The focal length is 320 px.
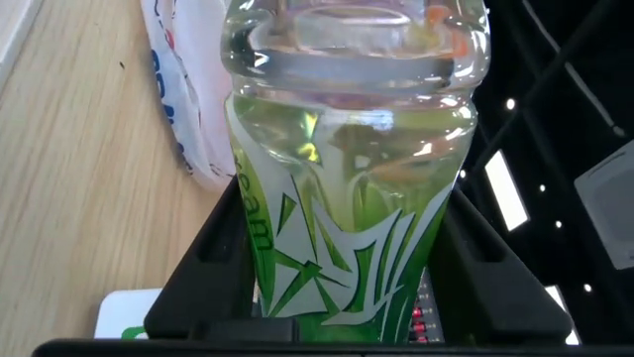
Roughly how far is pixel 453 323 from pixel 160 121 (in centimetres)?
23.0

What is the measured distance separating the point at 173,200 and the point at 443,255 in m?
0.208

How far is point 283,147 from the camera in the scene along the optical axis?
0.237 ft

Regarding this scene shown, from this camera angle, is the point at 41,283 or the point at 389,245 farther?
the point at 41,283

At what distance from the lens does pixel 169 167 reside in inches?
9.58

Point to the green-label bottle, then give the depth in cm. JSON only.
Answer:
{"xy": [346, 198], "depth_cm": 7.4}

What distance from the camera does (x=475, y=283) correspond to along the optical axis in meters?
0.074

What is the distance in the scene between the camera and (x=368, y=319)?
0.293 feet

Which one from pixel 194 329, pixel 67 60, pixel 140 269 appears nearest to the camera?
pixel 194 329

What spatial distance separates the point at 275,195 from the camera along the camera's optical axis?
0.077 m

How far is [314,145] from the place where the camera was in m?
0.071

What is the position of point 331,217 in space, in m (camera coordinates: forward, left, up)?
(0.076, -0.004, -0.008)

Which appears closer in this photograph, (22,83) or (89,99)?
(22,83)

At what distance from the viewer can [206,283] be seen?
74 millimetres

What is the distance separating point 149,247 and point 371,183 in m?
0.178

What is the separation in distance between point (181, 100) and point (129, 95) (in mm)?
39

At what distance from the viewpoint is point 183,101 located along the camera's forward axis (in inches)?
9.34

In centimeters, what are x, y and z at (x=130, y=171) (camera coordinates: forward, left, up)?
(19.4, 11.2, 0.6)
